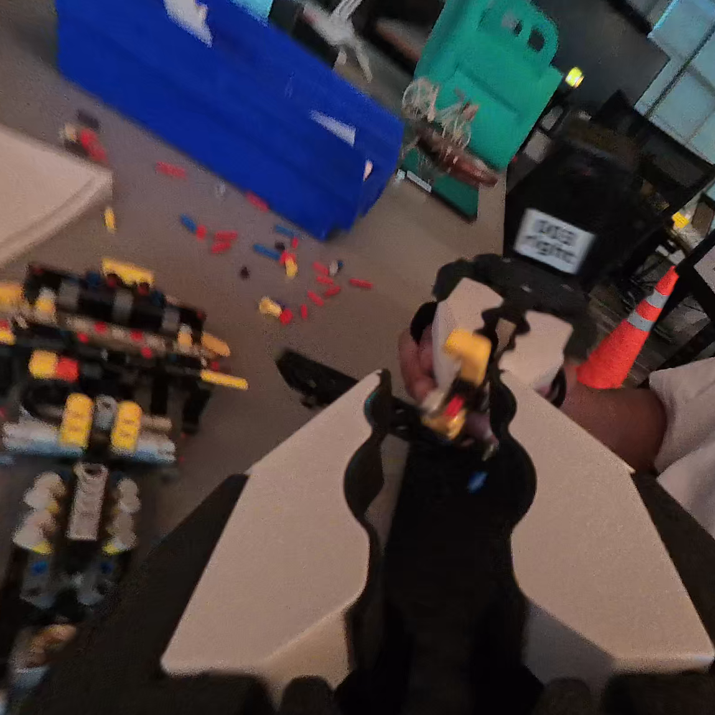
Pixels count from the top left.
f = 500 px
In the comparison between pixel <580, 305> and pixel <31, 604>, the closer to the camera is pixel <31, 604>.
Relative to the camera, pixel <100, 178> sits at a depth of 0.43m.
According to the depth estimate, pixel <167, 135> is 0.54m from the camera.
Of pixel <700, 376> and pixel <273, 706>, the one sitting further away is pixel <700, 376>.
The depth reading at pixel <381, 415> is 0.12m.
